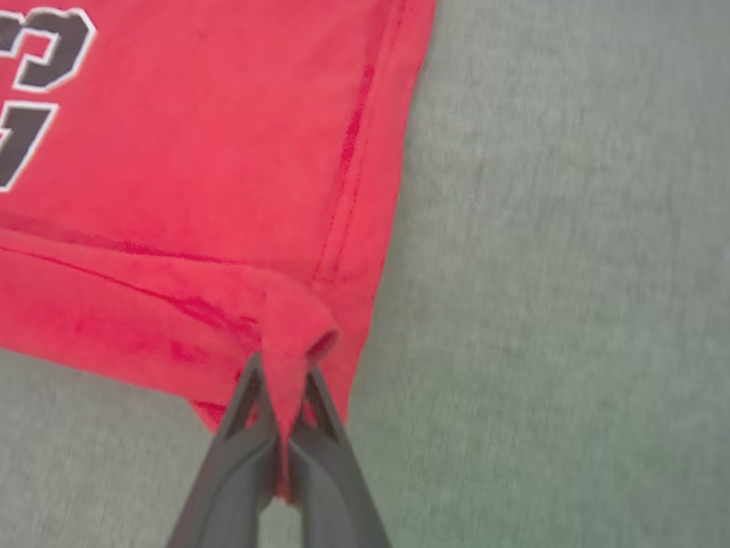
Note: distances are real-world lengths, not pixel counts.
[INFO] the spot at pixel x=177, y=132 → the spot at pixel x=483, y=365 length: 13.2 cm
[INFO] Euclidean the spot at pixel x=237, y=48–the spot at pixel x=477, y=7: 9.2 cm
[INFO] the spot at pixel x=644, y=102 depth (from camera): 17.8 cm
[INFO] the spot at pixel x=497, y=266 to the spot at pixel x=185, y=367 straight line: 10.0 cm
[INFO] farther from camera (the spot at pixel x=237, y=48 vs the spot at pixel x=483, y=365): The spot at pixel x=237, y=48
